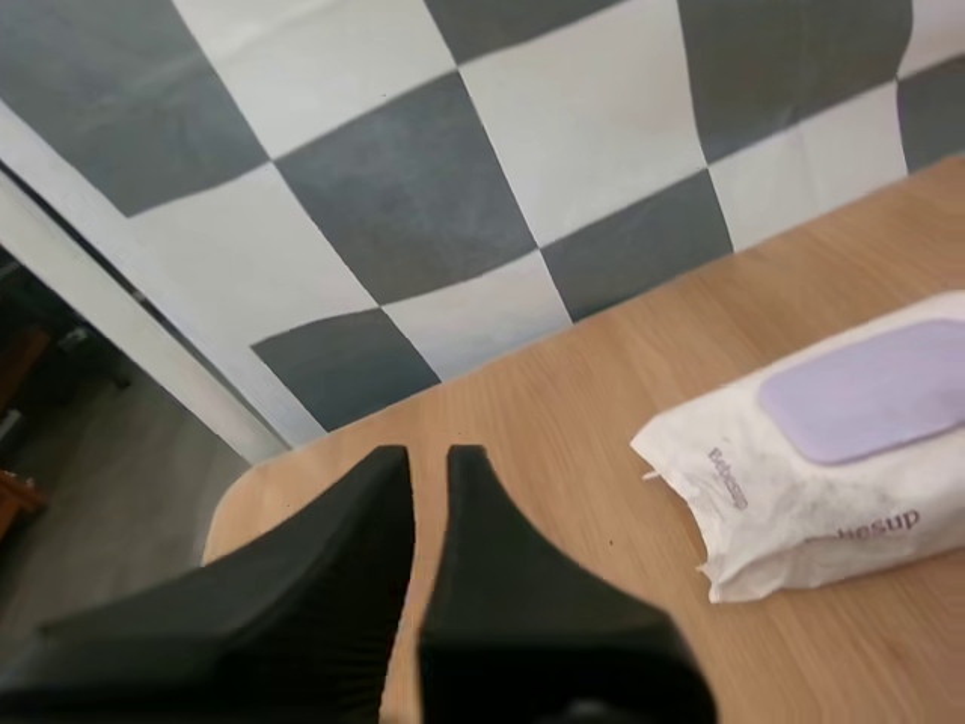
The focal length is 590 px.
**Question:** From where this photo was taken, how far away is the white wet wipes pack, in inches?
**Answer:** Somewhere near 11.5 inches.

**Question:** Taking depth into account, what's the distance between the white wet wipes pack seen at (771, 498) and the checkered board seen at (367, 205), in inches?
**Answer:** Roughly 14.0 inches in a straight line.

